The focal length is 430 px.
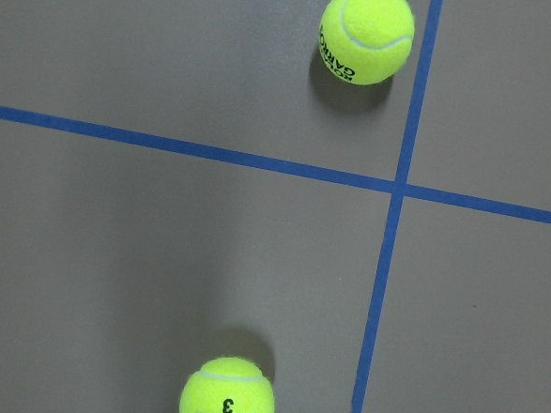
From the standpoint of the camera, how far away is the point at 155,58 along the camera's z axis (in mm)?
346

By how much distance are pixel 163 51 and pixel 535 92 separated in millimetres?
305

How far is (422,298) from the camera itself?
1.168 feet

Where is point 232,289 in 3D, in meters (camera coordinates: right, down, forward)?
(-0.035, 0.068, 0.352)

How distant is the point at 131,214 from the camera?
34.8 centimetres

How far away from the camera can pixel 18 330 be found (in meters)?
0.347

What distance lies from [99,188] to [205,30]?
0.151 m

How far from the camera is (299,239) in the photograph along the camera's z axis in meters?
0.353

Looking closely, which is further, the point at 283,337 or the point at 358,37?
the point at 283,337

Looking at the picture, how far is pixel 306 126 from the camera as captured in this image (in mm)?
350

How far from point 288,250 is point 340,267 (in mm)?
45

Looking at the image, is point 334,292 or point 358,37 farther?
point 334,292

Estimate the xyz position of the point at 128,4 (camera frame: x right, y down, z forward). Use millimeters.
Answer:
(-116, -160, 344)

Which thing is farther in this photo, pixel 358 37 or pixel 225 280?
pixel 225 280

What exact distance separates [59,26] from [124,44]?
52mm

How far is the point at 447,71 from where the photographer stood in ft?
1.153

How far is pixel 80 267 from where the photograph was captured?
0.348m

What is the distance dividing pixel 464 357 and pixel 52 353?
337 millimetres

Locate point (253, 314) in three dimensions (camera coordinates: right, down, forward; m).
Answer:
(-0.018, 0.088, 0.353)

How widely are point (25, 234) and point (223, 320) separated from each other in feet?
0.561

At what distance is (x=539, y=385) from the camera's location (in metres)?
0.361
